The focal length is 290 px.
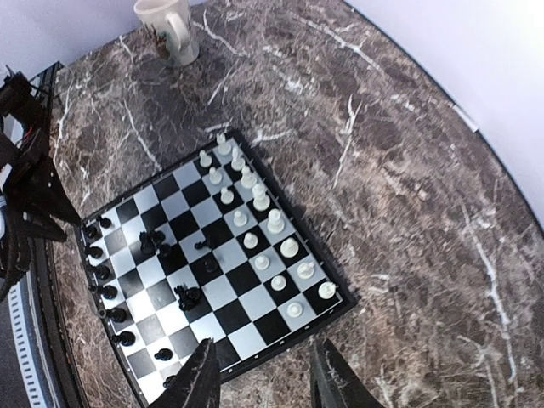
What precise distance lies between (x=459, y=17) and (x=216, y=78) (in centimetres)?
43.8

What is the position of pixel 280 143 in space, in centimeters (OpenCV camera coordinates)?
(2.4, -8.7, 40.7)

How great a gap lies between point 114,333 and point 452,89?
66.0 cm

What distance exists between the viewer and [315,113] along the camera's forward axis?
0.42 meters

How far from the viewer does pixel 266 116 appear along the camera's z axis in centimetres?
42.8

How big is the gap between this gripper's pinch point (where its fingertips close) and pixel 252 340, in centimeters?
22.2

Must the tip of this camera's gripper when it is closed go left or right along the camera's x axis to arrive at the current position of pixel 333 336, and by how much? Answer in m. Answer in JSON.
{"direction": "right", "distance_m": 0.078}

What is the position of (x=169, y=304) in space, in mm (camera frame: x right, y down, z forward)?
(-110, 116, 314)

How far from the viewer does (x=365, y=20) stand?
52.0 centimetres

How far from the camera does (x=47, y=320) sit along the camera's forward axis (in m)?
0.33

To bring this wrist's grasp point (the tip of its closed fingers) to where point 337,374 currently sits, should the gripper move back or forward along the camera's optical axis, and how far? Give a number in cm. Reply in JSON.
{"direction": "back", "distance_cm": 2.1}

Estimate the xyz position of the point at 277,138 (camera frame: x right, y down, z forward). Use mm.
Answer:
(19, -95, 410)

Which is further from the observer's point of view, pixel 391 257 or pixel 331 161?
pixel 331 161

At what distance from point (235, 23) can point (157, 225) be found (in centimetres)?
46.2

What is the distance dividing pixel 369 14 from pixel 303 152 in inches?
17.02

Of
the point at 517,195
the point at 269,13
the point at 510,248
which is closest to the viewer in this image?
the point at 510,248

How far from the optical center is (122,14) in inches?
22.74

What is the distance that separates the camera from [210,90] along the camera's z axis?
0.46 m

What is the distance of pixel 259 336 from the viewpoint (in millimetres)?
294

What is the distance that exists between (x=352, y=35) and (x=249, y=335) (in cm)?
55.6

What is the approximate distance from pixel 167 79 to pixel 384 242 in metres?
0.46

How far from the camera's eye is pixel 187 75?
0.48m

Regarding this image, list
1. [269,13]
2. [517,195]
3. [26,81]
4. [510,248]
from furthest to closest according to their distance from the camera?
1. [269,13]
2. [26,81]
3. [517,195]
4. [510,248]

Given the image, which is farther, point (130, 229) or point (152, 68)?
point (152, 68)

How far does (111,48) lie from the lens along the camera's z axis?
56.2cm

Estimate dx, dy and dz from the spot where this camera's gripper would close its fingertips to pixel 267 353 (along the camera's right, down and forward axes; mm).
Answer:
(3, 108, 193)

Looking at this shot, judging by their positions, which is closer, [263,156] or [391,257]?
[391,257]
